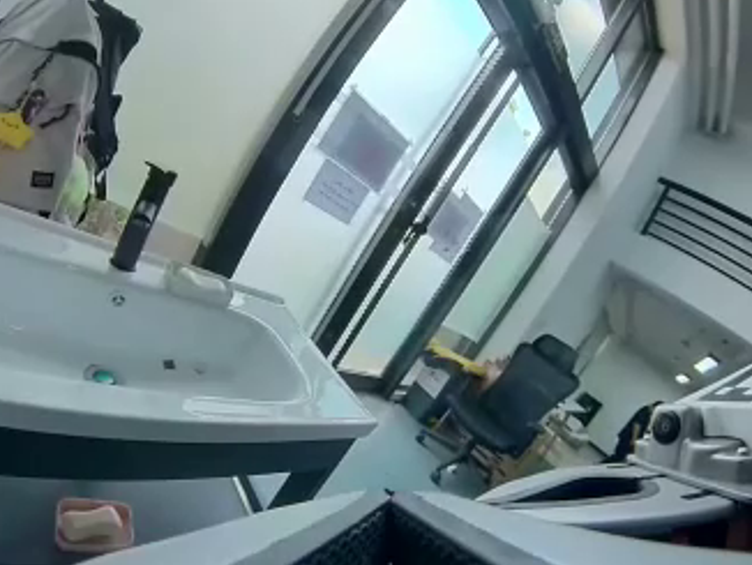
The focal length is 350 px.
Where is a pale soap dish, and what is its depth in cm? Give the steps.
Location: (197, 284)
Endpoints: (166, 275), (230, 296)
Size in the image = √((230 − 166)² + (296 − 275)²) = 67 px
Real size ≈ 11.6 cm
Depth = focal length × real size / size in the image = 350 × 11.6 / 67 = 60.6 cm
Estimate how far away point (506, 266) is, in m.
2.85
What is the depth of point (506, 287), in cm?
304.7
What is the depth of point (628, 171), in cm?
278.4
